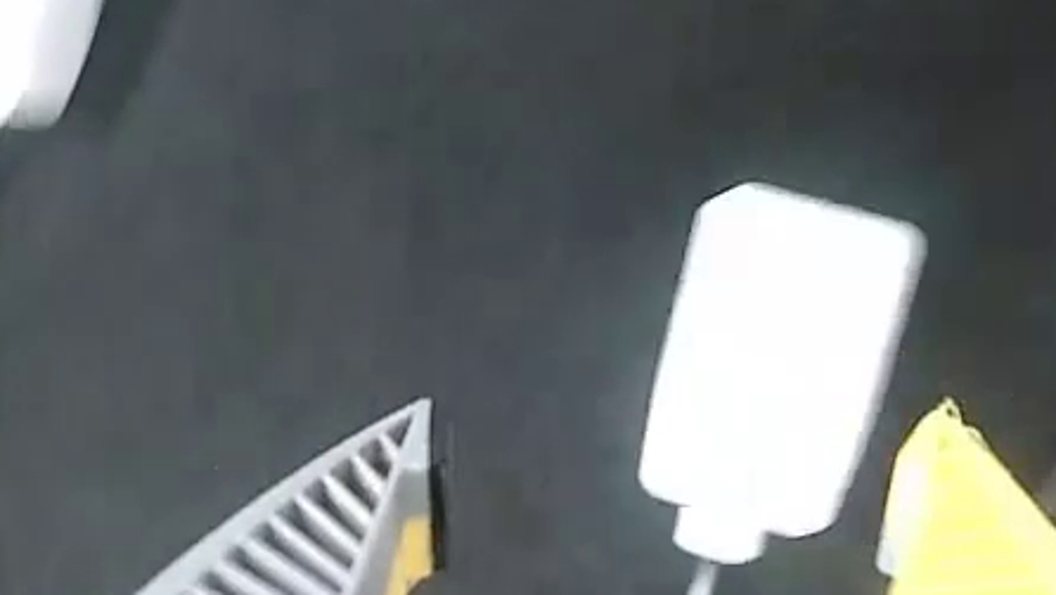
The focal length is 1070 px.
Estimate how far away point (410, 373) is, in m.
0.200
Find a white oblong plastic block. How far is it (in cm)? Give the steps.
Position in the image: (796, 285)
Endpoints: (722, 560), (819, 200)
Size in pixels = √((819 − 722)² + (560 − 200)²) = 373 px
Real size ≈ 6.0 cm
Depth = focal length × real size ÷ size in pixels = 1070 × 6.0 ÷ 373 = 17.2 cm
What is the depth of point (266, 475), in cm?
20.4
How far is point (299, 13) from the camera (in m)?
0.204
